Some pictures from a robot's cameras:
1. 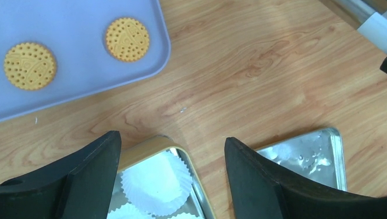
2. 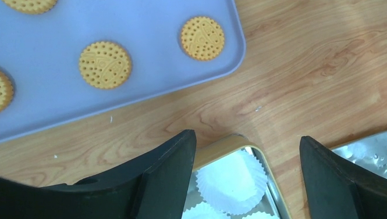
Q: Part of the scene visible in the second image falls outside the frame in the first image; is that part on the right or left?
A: left
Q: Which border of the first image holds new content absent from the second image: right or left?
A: right
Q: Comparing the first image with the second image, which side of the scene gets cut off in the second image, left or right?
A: right
